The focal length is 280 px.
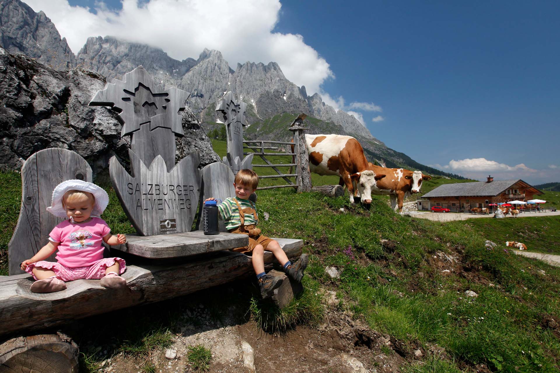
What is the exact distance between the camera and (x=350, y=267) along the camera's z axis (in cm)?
523

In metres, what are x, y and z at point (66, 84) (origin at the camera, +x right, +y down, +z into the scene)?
(-4.97, -2.38, 6.54)

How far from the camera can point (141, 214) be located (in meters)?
3.24

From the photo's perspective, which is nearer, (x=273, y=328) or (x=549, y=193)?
(x=273, y=328)

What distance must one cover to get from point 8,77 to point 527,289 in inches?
471

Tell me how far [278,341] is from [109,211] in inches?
149

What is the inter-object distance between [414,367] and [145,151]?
162 inches

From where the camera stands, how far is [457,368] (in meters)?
3.28

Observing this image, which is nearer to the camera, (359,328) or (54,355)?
(54,355)

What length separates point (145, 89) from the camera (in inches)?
148

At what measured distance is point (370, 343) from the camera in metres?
3.49

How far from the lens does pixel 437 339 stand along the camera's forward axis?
12.6 feet

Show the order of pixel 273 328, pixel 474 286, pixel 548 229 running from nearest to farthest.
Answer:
pixel 273 328 → pixel 474 286 → pixel 548 229

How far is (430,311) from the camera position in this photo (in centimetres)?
438

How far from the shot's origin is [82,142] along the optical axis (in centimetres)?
618

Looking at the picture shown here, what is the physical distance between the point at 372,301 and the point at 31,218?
4.47 m

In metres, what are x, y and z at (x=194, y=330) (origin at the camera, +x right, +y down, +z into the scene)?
(-0.93, 1.58, 3.07)

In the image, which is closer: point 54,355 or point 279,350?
point 54,355

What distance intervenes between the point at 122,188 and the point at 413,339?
13.1 ft

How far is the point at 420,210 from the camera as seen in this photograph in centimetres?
4947

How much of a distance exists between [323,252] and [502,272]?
4541 millimetres

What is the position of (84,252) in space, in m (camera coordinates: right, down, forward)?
(-1.72, 0.58, 2.48)

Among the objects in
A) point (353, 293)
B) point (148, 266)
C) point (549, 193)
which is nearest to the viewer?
point (148, 266)
